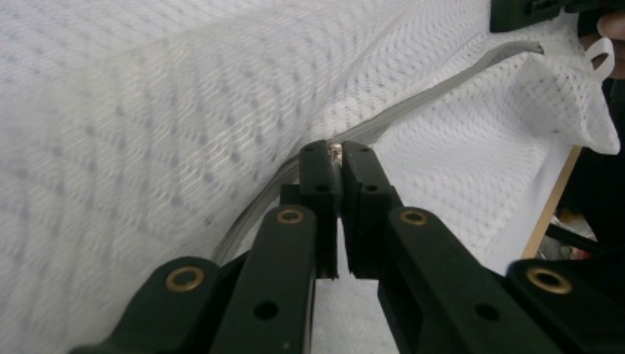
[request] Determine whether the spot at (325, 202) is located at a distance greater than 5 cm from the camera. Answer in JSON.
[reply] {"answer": true}
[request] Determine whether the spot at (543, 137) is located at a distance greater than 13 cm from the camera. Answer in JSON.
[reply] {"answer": true}
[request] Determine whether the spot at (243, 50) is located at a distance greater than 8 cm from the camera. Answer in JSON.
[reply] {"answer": true}
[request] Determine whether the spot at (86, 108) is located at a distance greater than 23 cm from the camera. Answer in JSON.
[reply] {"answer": false}
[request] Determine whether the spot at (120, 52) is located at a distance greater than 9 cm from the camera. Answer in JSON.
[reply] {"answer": true}
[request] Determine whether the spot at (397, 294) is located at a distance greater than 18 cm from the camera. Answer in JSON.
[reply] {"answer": false}
